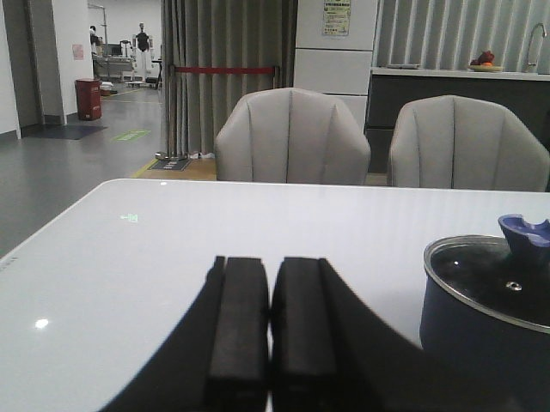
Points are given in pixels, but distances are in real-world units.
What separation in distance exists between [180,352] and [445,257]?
1.250 ft

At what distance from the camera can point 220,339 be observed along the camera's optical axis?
8.1 cm

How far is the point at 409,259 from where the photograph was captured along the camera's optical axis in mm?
588

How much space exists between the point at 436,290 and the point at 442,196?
54.6 cm

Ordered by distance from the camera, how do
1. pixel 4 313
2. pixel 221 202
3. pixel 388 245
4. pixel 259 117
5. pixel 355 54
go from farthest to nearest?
pixel 355 54
pixel 259 117
pixel 221 202
pixel 388 245
pixel 4 313

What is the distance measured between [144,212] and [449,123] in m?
1.012

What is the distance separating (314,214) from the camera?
2.449ft

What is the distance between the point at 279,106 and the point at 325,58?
1.755 metres

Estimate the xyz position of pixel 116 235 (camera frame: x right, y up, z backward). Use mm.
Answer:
(-234, -71, -620)

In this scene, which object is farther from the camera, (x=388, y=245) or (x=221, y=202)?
(x=221, y=202)

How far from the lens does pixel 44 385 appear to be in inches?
13.71

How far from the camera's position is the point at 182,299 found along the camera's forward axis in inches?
18.72

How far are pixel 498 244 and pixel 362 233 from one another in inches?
10.12

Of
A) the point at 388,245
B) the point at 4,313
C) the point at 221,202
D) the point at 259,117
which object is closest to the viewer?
the point at 4,313

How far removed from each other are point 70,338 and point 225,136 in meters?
0.883

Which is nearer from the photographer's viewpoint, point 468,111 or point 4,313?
point 4,313

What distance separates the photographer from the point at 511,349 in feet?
1.036

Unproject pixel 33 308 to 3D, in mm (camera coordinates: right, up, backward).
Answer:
(-255, -128, -446)

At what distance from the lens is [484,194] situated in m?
0.896

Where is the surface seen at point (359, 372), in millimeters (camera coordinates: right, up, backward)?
(14, -30, -69)

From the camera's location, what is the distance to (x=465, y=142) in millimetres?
1322

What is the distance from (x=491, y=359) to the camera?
32.8 cm

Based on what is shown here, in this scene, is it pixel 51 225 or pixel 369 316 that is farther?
pixel 51 225
